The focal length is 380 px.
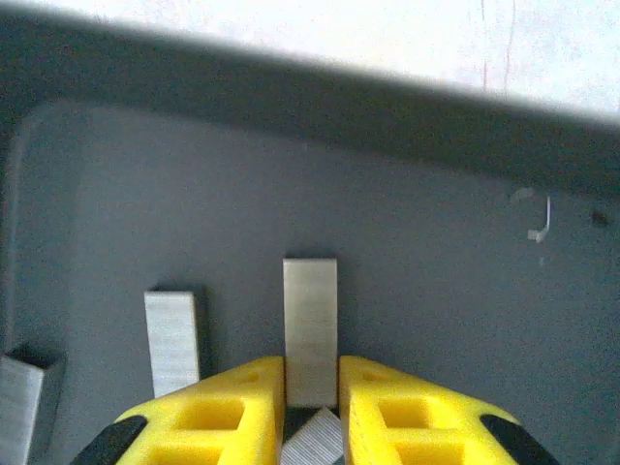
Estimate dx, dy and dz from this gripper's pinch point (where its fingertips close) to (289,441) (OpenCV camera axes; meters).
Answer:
(-0.006, 0.016, 0.001)

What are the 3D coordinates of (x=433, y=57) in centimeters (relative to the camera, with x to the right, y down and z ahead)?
(2.9, -4.0, 8.6)

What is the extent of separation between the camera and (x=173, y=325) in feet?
0.30

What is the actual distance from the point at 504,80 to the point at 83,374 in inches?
5.12

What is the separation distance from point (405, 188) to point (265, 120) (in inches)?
1.42

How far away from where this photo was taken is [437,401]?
0.224 ft

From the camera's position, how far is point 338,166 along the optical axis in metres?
0.09

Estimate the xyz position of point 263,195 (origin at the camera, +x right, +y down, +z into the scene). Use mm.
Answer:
(-10, -9, 91)

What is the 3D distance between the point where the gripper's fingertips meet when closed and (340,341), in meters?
0.01

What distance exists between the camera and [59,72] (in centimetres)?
9.0

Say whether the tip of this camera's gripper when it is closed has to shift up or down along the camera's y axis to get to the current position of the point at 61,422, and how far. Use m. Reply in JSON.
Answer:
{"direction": "down", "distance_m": 0.019}

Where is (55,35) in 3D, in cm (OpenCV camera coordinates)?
(-5.9, -4.7, 8.9)

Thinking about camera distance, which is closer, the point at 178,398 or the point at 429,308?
the point at 178,398

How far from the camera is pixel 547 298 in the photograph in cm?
9.1

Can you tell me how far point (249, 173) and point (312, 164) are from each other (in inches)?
0.60

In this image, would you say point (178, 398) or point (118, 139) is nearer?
point (178, 398)

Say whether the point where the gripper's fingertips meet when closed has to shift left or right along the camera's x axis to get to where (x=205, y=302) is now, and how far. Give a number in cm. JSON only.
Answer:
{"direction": "left", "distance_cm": 2.7}

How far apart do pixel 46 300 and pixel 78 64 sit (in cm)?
6.1

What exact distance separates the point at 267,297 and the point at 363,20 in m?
0.07

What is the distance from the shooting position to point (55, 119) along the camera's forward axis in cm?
9.2

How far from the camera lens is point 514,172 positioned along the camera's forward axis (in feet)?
0.28

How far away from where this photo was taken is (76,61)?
0.293 feet

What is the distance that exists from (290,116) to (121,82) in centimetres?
4.1

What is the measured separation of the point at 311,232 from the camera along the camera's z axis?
92 millimetres
